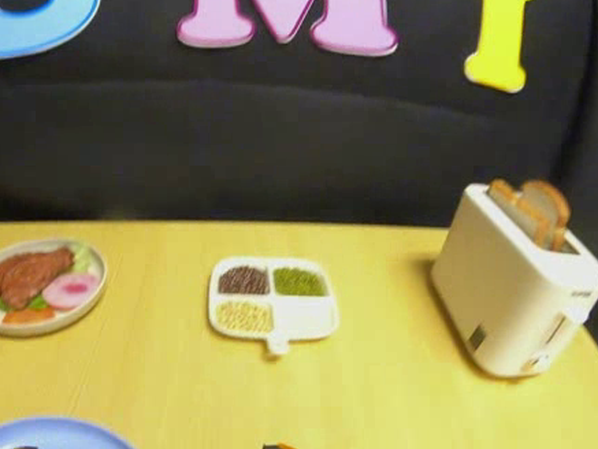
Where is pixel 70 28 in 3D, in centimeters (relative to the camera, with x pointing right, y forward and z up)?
(-31.8, 57.1, 36.6)

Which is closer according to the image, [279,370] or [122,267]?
[279,370]

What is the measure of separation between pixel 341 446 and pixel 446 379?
16.0 cm

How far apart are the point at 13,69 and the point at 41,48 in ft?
0.21

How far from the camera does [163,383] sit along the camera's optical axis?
0.41 meters

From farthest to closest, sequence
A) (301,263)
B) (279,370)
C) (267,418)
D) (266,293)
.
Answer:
(301,263) → (266,293) → (279,370) → (267,418)

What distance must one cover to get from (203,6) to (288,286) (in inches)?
19.40

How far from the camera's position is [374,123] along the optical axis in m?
0.77

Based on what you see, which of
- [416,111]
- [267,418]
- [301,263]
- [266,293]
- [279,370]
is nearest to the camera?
[267,418]

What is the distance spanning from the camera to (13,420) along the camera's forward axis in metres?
0.33

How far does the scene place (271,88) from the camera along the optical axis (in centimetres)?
70.3

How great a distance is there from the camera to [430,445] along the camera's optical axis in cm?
37.4

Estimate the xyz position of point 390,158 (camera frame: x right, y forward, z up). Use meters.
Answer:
(0.173, 0.808, 0.139)

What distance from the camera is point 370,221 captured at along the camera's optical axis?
0.87 m

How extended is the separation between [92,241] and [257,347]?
36.6 cm

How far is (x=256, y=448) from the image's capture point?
355mm

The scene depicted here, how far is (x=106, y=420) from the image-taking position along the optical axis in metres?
0.35

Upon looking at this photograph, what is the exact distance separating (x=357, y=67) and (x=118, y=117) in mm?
406

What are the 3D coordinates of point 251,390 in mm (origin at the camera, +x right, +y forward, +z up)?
(-41, 420, -189)

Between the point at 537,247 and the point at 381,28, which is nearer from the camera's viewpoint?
the point at 537,247

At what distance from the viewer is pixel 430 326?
0.55m

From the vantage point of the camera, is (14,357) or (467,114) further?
(467,114)

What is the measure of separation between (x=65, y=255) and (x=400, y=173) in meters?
0.60
